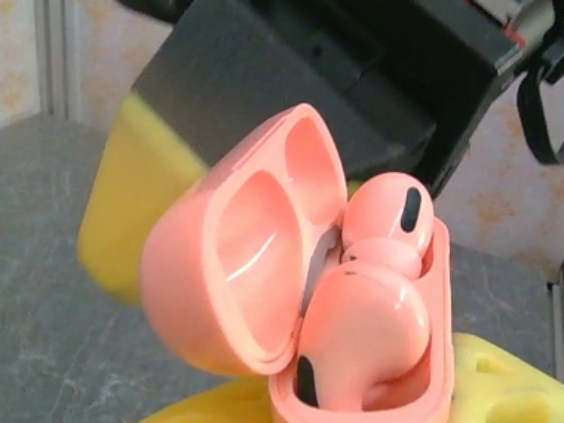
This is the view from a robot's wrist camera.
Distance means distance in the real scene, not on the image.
distance pixel (238, 342) to pixel (374, 141): 6.5 cm
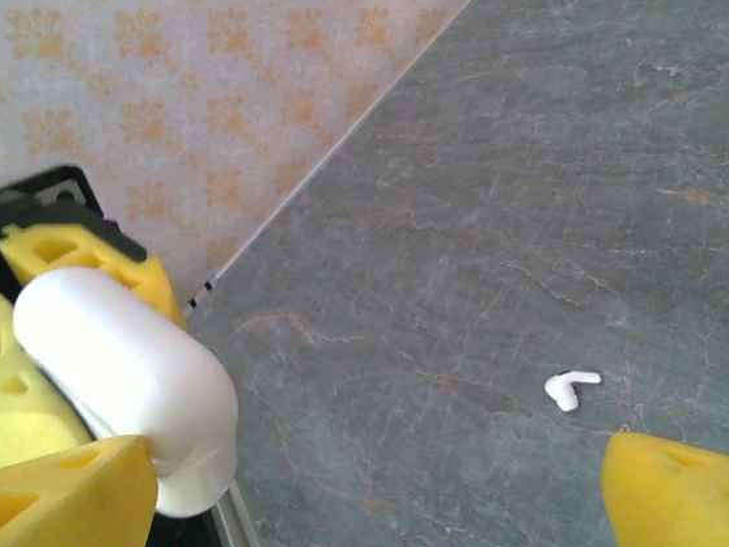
distance pixel (34, 348) to pixel (135, 221): 57.4 cm
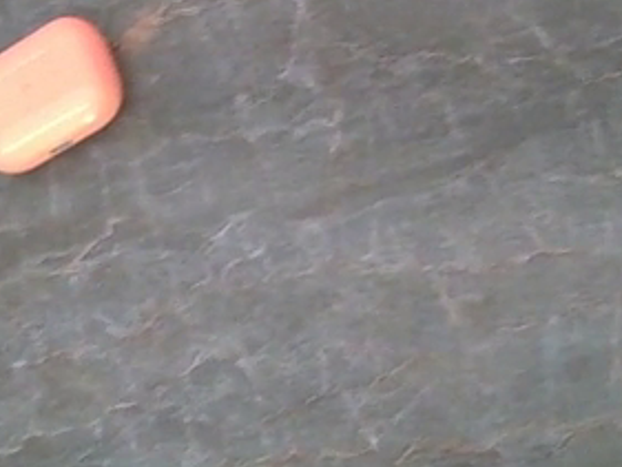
distance pixel (222, 63) to pixel (589, 251): 13.9 cm
